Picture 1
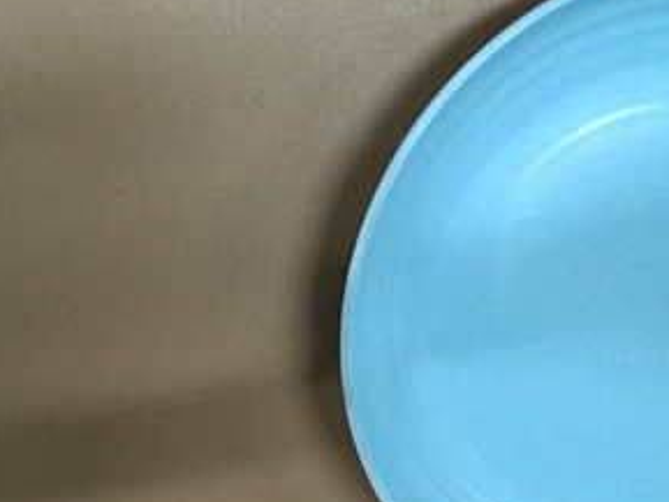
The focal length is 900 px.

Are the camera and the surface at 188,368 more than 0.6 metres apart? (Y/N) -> N.
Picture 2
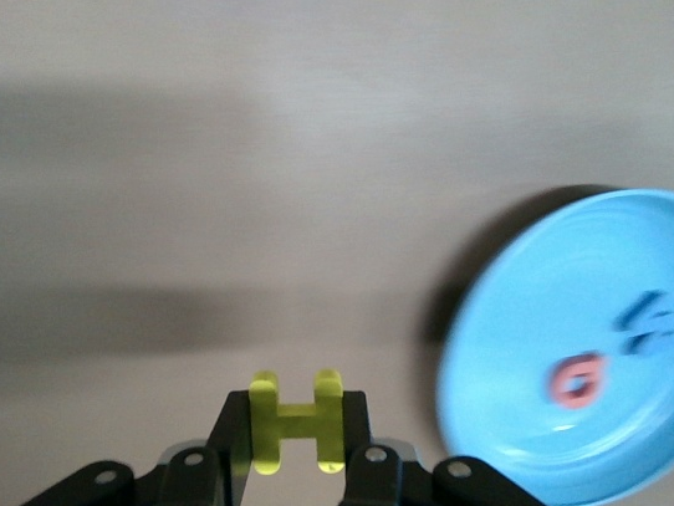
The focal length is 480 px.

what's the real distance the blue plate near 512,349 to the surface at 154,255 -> 0.205 metres.
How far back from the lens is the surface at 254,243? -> 0.236 metres.
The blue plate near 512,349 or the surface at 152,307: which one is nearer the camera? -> The surface at 152,307.
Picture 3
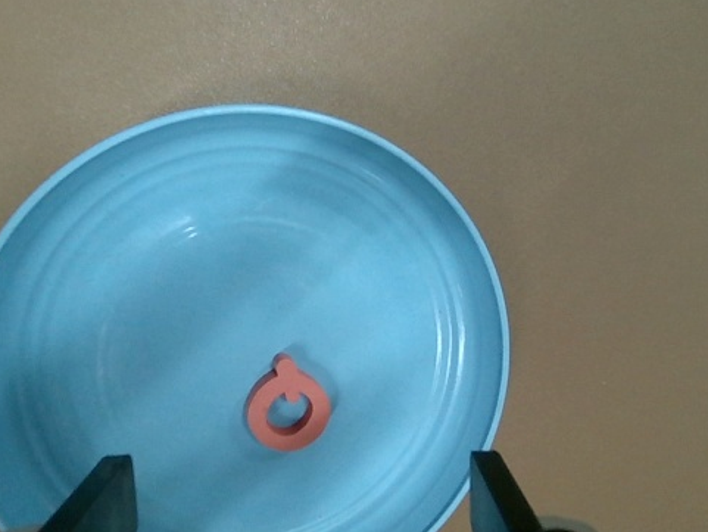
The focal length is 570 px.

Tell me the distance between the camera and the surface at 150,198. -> 0.202 metres.
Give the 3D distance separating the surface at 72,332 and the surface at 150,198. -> 0.057 metres.
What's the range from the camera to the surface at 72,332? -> 0.205 metres.
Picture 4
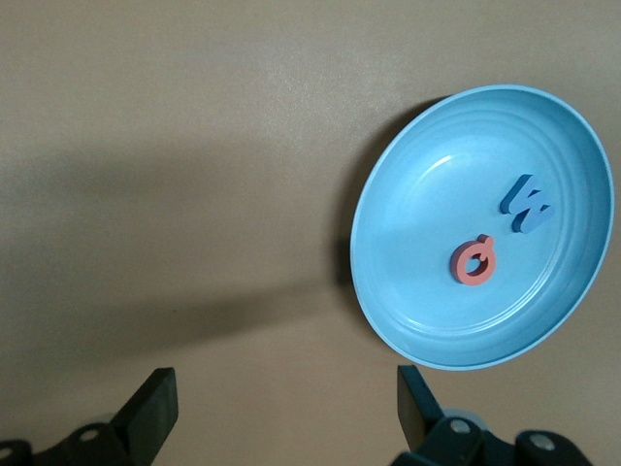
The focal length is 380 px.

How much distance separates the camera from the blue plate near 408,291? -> 0.274 metres.
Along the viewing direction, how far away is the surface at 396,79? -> 0.240 metres.
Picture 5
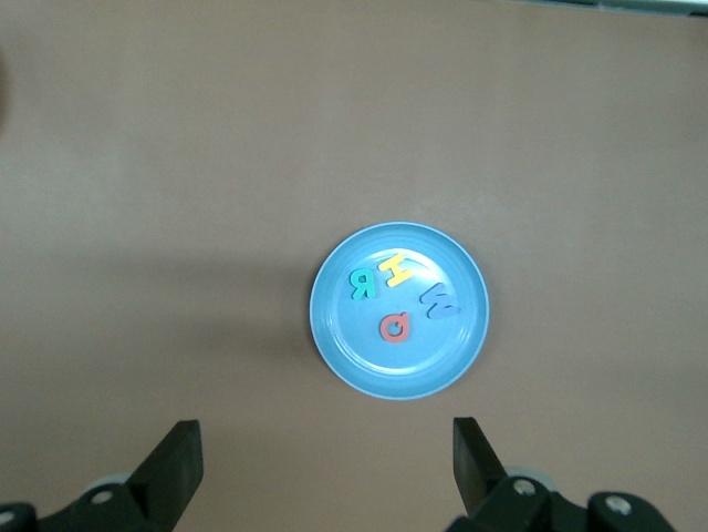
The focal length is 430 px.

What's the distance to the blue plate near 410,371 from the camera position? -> 0.495 metres.
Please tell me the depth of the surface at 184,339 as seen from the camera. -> 0.507 metres.
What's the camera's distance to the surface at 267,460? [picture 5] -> 0.511 metres.
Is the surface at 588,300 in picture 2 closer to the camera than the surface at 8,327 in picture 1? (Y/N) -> N.
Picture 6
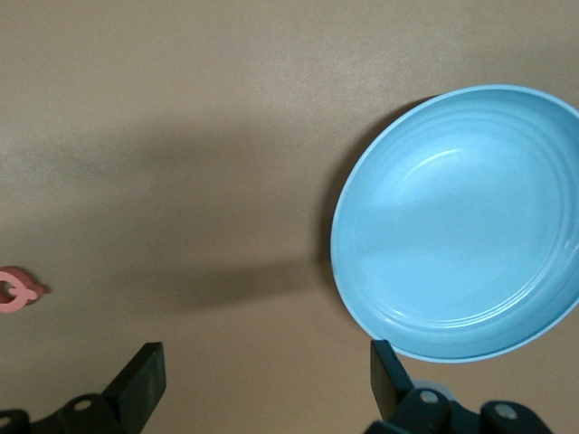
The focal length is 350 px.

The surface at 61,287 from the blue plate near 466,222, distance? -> 0.303 metres.
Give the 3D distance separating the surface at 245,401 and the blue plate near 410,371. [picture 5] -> 0.198 metres.
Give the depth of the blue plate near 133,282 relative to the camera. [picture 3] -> 0.209 metres.
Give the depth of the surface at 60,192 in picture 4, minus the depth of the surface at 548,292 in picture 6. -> -0.048 metres.
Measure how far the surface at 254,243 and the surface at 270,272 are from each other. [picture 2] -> 0.018 metres.
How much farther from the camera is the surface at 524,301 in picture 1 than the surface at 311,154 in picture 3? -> 0.059 metres.
